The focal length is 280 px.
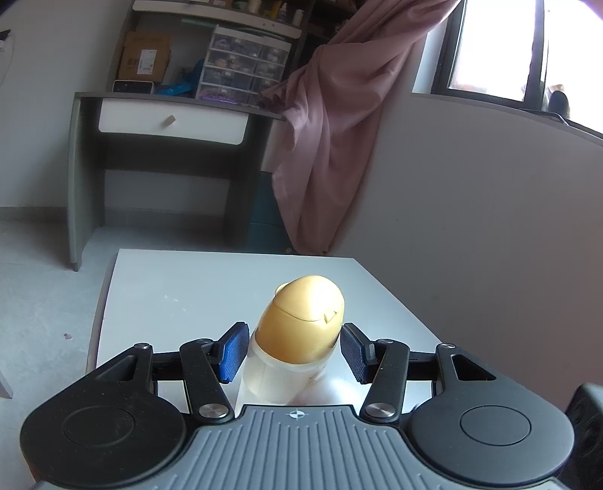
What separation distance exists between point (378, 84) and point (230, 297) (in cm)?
101.5

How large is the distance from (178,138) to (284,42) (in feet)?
2.389

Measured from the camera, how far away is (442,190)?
31.38 inches

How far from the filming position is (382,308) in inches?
15.71

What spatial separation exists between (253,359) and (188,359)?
1.91 inches

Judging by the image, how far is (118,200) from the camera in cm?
135.3

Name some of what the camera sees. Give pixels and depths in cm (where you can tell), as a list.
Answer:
- domed tan lid (305, 320): 11.6 cm
- clear plastic container (286, 373)
- grey desk (170, 151): 133.5 cm
- white table (181, 298): 29.7 cm
- pink curtain (339, 132): 104.6 cm

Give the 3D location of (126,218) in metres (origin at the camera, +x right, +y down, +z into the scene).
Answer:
(-1.018, -0.252, 1.415)

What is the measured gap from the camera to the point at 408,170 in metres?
0.916

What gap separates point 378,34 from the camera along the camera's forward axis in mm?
866

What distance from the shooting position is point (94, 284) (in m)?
0.938

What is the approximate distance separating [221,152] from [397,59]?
102.0 cm

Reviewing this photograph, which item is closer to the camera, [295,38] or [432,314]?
[432,314]

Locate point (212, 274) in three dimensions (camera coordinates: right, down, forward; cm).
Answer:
(-11.5, 1.8, 35.7)

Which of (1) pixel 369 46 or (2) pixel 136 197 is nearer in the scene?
(1) pixel 369 46

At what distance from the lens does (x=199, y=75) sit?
103.2cm

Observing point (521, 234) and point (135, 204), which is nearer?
point (521, 234)

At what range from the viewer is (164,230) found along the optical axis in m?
1.481
